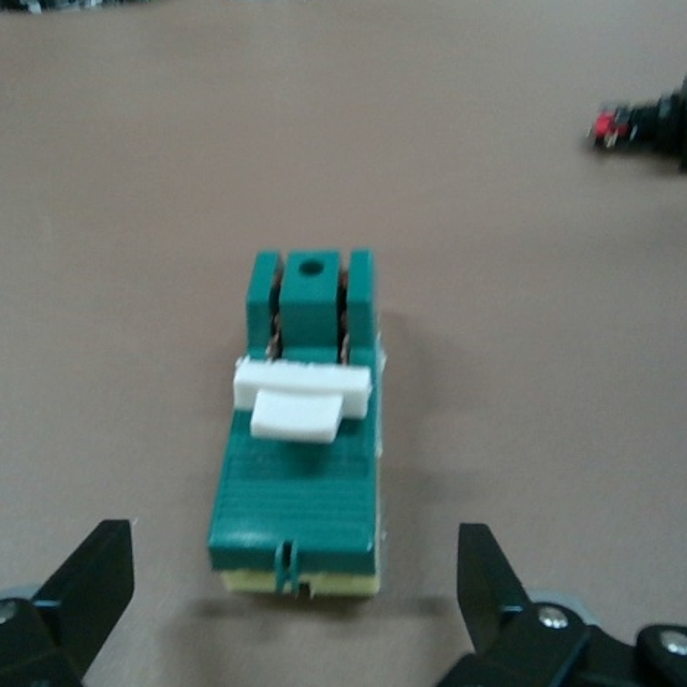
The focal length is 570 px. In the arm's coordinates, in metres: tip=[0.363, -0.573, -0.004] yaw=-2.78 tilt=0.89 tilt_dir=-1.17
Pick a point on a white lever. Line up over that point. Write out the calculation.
White lever: pixel (301, 400)
Going straight down, the gripper lands at: (294, 556)
Offset right in the image: about 0.006 m
Offset up in the image: about 0.027 m
Image right, in the arm's axes = (cos(yaw), sin(yaw)) = (cos(-2.78), sin(-2.78)) = (-0.935, -0.354)
Image up, in the arm's axes = (-sin(yaw), cos(yaw)) = (0.354, -0.935)
Move = offset right * image right + offset up * image up = 0.006 * (-0.935, -0.354) + 0.027 * (0.354, -0.935) = (0.004, -0.027) m
Goal = tip + move = (0.363, -0.573) + (0.004, -0.027) = (0.367, -0.600) m
Distance to move = sqrt(0.004^2 + (-0.027)^2) = 0.027 m
Lined up before moving (within 0.02 m)? 0.027 >= 0.02, so no
